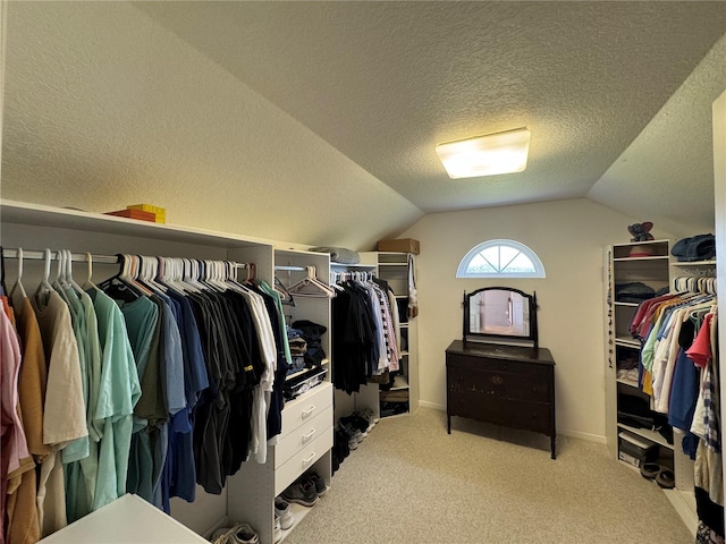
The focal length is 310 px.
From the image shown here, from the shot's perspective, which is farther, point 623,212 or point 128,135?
point 623,212

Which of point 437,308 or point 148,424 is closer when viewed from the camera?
point 148,424

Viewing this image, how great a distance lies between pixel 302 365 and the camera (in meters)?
2.04

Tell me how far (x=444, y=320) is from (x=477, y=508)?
1.79 metres

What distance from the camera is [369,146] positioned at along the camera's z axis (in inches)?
70.6

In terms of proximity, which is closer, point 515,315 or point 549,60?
point 549,60

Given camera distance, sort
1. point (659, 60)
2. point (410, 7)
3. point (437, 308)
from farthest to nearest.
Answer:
1. point (437, 308)
2. point (659, 60)
3. point (410, 7)

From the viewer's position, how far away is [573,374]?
298 cm

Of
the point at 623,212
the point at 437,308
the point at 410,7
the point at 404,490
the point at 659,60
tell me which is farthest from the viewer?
the point at 437,308

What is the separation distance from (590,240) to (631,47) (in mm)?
2290

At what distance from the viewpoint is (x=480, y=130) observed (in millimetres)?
1612

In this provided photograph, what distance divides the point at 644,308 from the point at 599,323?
0.73m

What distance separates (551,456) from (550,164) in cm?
235

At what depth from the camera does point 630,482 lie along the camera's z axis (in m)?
2.29

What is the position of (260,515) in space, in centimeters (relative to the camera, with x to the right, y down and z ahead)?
(-59, 139, 177)

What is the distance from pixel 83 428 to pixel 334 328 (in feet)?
5.99

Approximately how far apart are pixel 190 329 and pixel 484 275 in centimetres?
293

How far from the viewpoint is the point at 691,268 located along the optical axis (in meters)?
2.22

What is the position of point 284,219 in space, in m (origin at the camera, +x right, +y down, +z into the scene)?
(-0.58, -0.39, 2.27)

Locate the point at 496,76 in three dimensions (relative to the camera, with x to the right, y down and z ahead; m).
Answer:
(0.52, -0.76, 1.21)

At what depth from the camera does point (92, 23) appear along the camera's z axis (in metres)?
0.88

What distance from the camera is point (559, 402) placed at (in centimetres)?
303

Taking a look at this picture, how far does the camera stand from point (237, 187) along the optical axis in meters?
1.75
